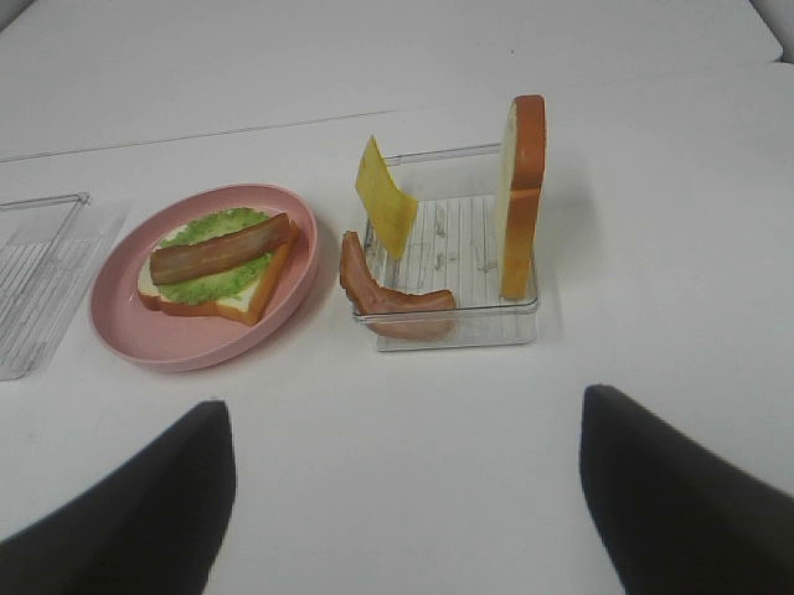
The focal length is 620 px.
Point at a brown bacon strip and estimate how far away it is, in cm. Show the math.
Location: (175, 263)
Edges: (150, 272), (289, 231)
Apparent span = √((289 − 150)² + (272 − 231)²) = 145 px
Actual span ≈ 12.1 cm
Depth = focal length × actual span / apparent span = 620 × 12.1 / 145 = 51.7 cm
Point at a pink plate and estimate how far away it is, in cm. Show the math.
Location: (166, 343)
Edges: (96, 334), (315, 224)
Apparent span = √((315 − 96)² + (334 − 224)²) = 245 px
Actual span ≈ 19.7 cm
Depth = focal length × actual span / apparent span = 620 × 19.7 / 245 = 49.9 cm
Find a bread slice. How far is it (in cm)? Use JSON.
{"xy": [522, 158], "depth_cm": 40.1}
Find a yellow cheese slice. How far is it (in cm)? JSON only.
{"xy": [390, 207], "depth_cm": 54.4}
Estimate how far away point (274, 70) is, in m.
0.792
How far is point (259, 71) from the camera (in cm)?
79.7
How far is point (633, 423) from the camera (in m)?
0.098
